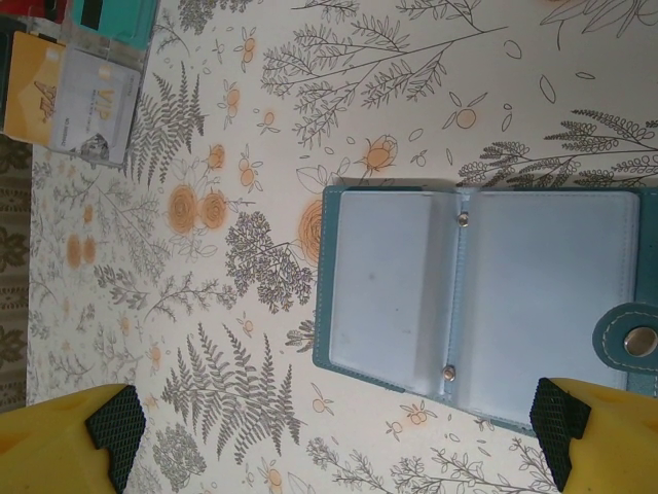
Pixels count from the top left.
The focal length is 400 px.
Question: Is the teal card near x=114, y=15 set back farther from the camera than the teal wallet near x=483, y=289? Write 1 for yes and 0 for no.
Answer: 1

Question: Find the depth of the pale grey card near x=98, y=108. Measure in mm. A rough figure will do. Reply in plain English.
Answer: The depth is 354 millimetres.

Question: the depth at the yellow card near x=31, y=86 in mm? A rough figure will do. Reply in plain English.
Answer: The yellow card near x=31, y=86 sits about 334 millimetres away.

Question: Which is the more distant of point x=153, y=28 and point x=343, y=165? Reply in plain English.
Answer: Point x=153, y=28, I'd say.

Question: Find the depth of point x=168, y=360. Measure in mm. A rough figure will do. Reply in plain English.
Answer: Point x=168, y=360 sits about 336 millimetres away.

